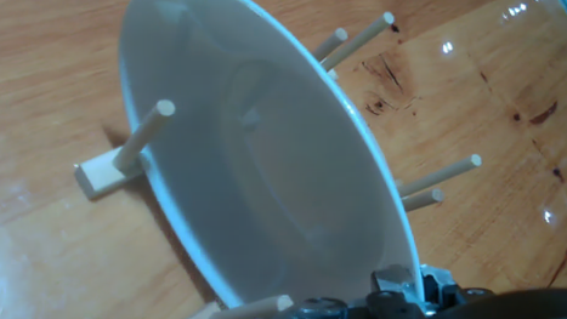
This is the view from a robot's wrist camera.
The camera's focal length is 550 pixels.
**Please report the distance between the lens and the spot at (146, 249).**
It's roughly 35.0 centimetres from the lens.

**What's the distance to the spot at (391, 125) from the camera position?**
Estimated at 48.4 centimetres.

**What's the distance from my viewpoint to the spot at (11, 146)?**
Depth: 33.4 centimetres.

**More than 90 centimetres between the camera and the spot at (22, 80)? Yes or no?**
No

